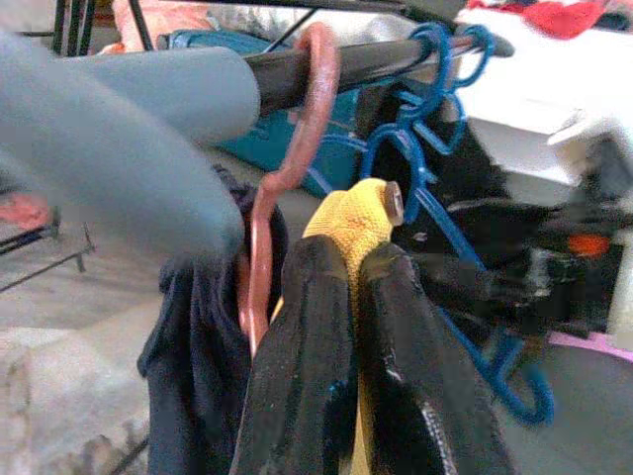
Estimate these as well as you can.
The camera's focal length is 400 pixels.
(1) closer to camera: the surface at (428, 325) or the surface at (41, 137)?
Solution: the surface at (428, 325)
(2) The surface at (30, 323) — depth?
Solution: 97.4 centimeters
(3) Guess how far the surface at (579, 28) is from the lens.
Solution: 75.2 centimeters
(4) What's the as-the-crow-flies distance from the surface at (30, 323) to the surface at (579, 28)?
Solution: 136.1 centimeters
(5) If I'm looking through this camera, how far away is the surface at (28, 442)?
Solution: 77.2 centimeters
